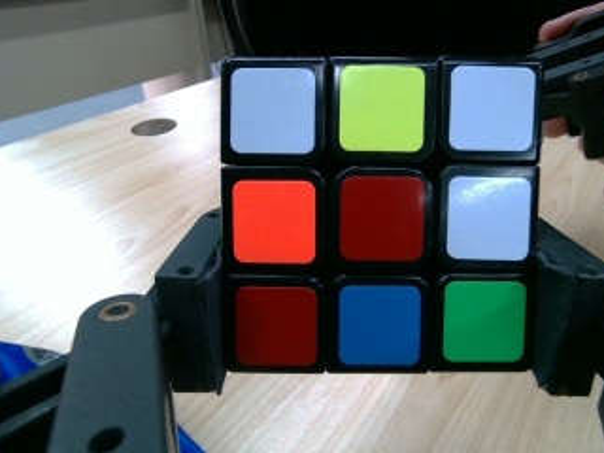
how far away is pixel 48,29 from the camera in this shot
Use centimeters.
140.9

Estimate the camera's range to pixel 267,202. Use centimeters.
7.7

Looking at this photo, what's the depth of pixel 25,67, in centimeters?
139.6

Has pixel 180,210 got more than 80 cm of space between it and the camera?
No

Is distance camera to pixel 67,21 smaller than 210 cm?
Yes

